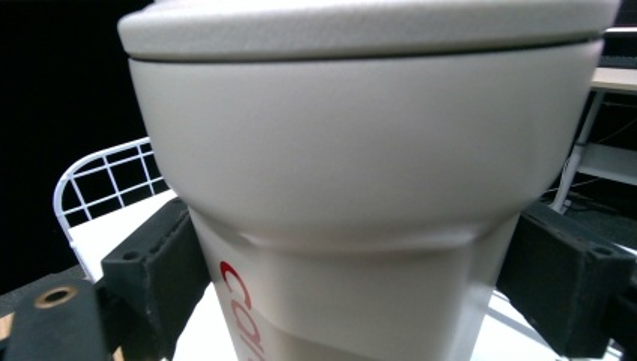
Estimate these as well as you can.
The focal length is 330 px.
the spot at (619, 212) depth value:
1.586 metres
lens-to-spot at (583, 148) distance:
1.400 metres
farther of the spot at (26, 178) and the spot at (568, 346):
the spot at (26, 178)
camera proximity the spot at (212, 307) vs the spot at (53, 72):
the spot at (212, 307)
measured depth of the spot at (526, 289):
0.077 metres
distance from the spot at (583, 148) to the spot at (619, 212):
0.480 metres
